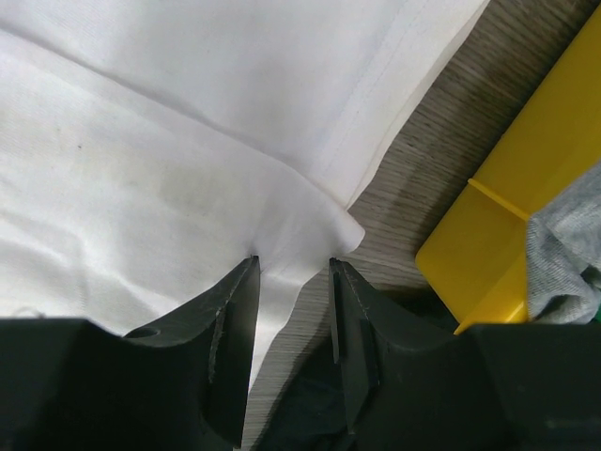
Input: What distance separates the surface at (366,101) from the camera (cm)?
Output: 13.1 cm, roughly.
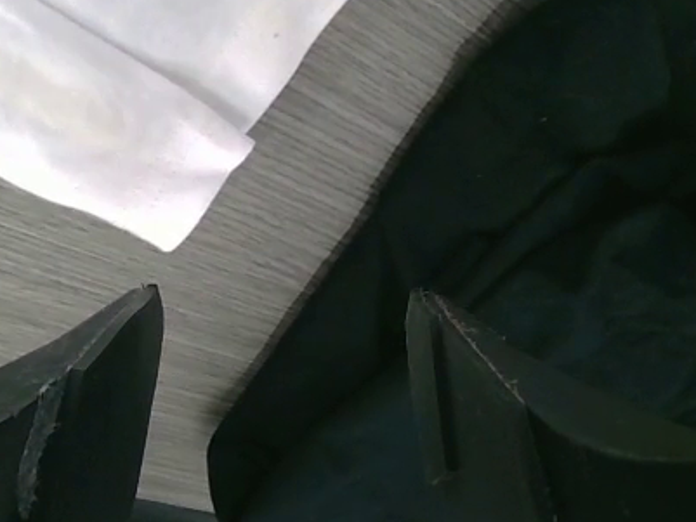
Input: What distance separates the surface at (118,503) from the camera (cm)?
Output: 11.3 cm, roughly.
